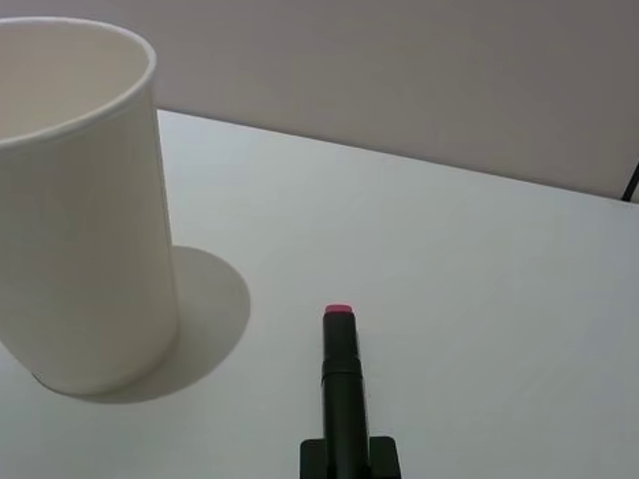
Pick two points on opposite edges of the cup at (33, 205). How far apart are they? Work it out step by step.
Actual size ≈ 13.3 cm
Endpoints: (17, 19), (50, 387)
Size in the image = √((50 − 17)² + (387 − 19)²) = 369 px
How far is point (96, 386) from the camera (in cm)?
21.5
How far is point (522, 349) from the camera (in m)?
0.25
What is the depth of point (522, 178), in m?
0.32
